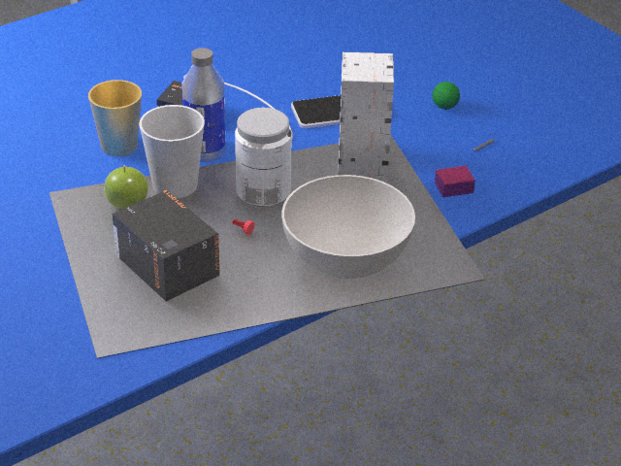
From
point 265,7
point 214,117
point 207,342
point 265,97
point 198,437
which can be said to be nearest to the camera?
point 207,342

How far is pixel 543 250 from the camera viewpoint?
326.1 cm

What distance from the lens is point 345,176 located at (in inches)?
72.18

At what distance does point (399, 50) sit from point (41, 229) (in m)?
0.709

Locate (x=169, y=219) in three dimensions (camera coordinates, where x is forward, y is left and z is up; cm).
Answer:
(175.7, 18.2, 1.7)

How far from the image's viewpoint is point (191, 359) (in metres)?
1.659

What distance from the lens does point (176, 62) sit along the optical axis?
220.1cm

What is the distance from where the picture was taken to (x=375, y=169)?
1873 millimetres

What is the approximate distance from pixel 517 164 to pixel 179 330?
23.48 inches

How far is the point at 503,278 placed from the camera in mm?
3178

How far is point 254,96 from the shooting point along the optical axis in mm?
2121

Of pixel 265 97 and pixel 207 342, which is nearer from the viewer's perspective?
pixel 207 342

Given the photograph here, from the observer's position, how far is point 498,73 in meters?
2.193

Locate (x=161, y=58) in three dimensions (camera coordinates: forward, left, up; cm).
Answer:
(220.9, 24.2, 28.3)

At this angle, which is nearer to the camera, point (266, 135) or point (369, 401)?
point (266, 135)

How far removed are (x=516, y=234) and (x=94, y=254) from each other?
5.558 ft

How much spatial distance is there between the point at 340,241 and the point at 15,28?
0.778 meters
